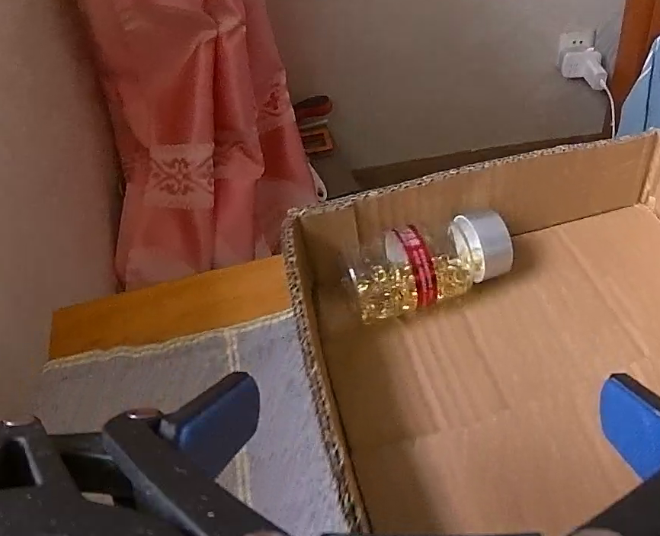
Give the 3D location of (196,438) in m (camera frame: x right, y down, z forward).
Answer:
(-0.028, 0.035, 0.112)

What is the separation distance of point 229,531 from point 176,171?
2.176 feet

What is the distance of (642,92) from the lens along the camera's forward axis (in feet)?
2.88

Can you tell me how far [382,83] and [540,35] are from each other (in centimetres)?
33.4

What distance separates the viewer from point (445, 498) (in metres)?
0.24

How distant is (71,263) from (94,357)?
26.5 centimetres

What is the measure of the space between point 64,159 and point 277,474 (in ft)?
1.50

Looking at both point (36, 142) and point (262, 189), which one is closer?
point (36, 142)

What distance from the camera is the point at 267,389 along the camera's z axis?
31.0 cm

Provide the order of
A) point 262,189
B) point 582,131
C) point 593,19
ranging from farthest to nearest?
point 582,131 → point 593,19 → point 262,189

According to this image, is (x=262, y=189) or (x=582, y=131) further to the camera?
(x=582, y=131)

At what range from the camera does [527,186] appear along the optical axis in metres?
0.32

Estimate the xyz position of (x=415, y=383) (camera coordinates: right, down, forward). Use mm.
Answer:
(43, 60, 286)

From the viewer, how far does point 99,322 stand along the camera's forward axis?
35.9 cm

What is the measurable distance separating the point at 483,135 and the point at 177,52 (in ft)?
2.41

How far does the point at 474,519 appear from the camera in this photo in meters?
0.23

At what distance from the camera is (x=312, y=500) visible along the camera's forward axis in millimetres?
264

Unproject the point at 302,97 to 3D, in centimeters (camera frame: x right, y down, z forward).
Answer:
(-5.7, -31.7, 103.7)

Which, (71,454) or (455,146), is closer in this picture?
(71,454)

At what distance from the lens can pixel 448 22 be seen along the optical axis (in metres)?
0.97

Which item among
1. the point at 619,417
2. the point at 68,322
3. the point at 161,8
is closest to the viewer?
the point at 619,417

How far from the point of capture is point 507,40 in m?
1.01

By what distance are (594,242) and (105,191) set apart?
59.9cm
